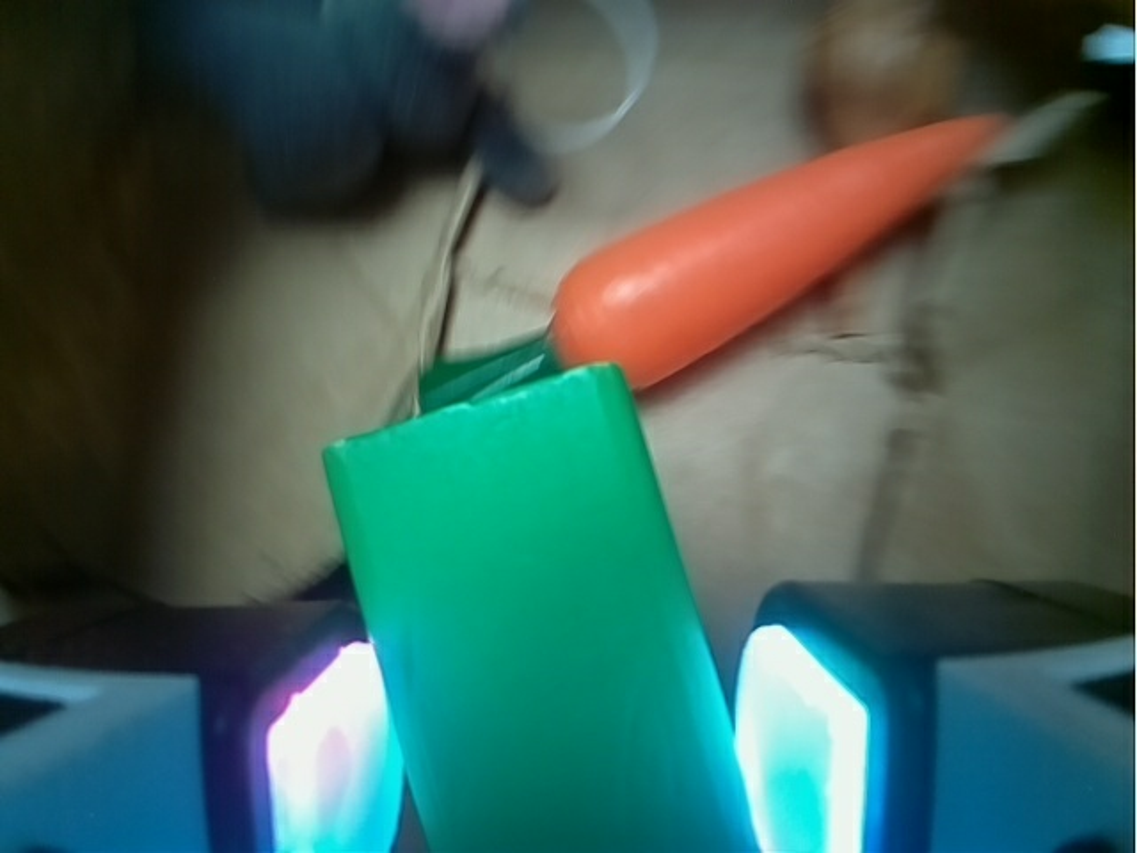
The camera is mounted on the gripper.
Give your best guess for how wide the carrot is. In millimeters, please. 24 millimetres
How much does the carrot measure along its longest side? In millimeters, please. 101 millimetres
